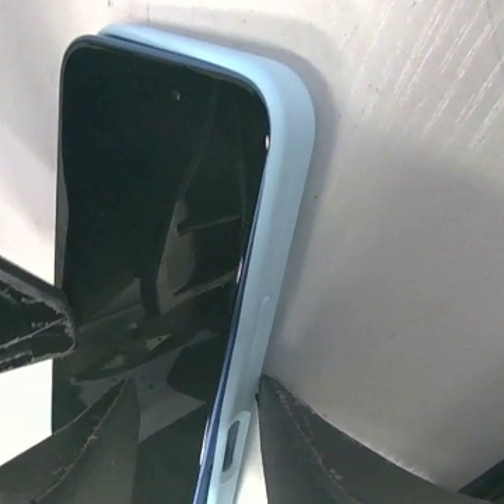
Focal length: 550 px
<question>lateral offset of the phone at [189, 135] from the end effector's fingertips.</question>
<answer>Something like 0.2 cm to the left.</answer>
<question>I'm aiming for the light blue case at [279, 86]: left or right from here?</question>
<answer>Right.</answer>
<question>What's the along-axis gap between the gripper tips and the phone?</question>
<answer>It's 2.9 cm.</answer>
